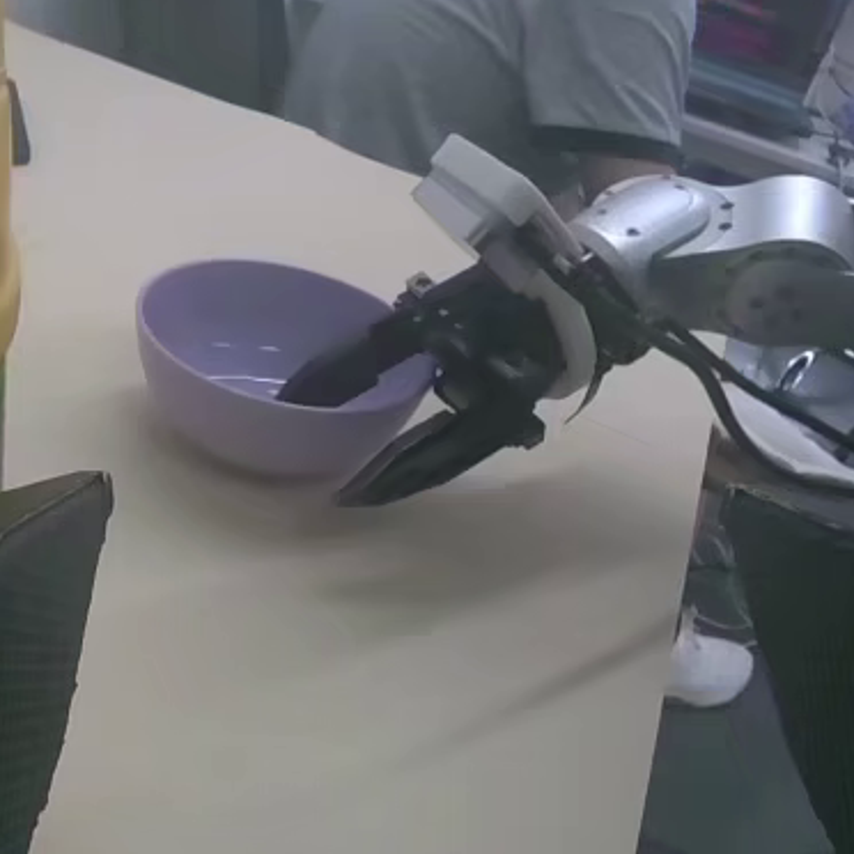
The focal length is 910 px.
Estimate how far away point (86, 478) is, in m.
0.10
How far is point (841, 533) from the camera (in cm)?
7.9
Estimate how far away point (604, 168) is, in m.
0.91
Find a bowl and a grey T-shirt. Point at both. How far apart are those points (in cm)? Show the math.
Bowl: pixel (203, 336), depth ≈ 42.5 cm
Grey T-shirt: pixel (524, 28), depth ≈ 89.7 cm
Gap in the image plane ≈ 44.1 cm
Depth gap = 89.7 - 42.5 = 47.2 cm
Straight-line distance = √(gap in the image plane² + depth gap²) = √(44.1² + 47.2²) = 64.6 cm
